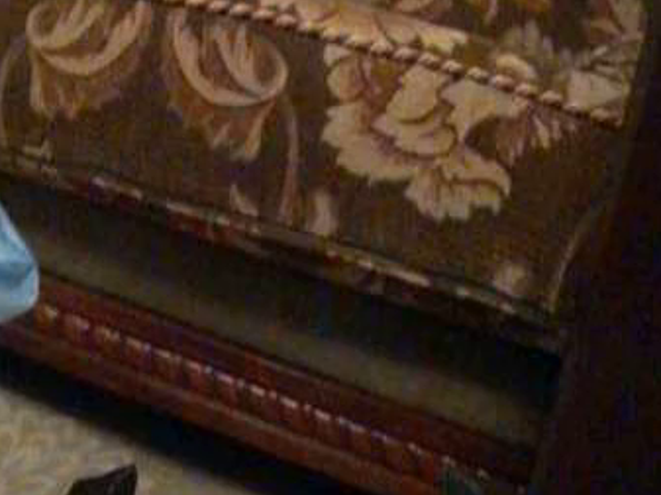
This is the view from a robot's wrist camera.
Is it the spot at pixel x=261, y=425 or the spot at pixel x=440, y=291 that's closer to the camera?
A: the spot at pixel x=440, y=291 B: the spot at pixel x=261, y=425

A

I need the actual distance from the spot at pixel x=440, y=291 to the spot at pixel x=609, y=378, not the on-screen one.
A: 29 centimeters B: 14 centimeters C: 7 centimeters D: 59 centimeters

A

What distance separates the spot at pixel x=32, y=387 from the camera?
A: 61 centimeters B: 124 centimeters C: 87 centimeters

C

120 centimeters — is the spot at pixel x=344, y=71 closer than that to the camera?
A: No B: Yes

B

